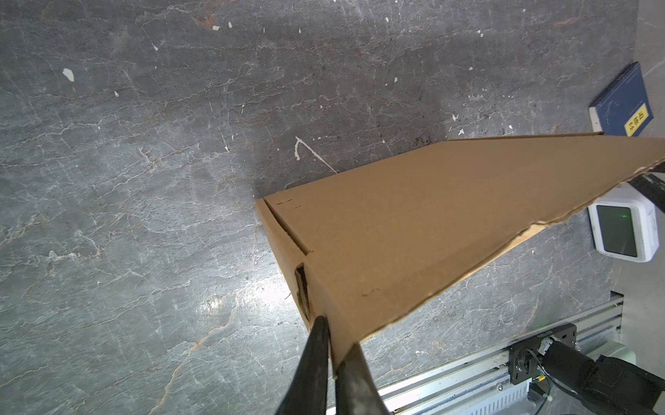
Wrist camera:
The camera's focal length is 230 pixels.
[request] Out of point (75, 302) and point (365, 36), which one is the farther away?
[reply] Point (365, 36)
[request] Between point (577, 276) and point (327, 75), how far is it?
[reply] ~65.5 cm
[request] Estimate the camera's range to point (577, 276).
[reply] ~50.5 cm
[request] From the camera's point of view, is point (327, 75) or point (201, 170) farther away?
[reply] Point (327, 75)
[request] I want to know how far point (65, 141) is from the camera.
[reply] ~20.3 cm
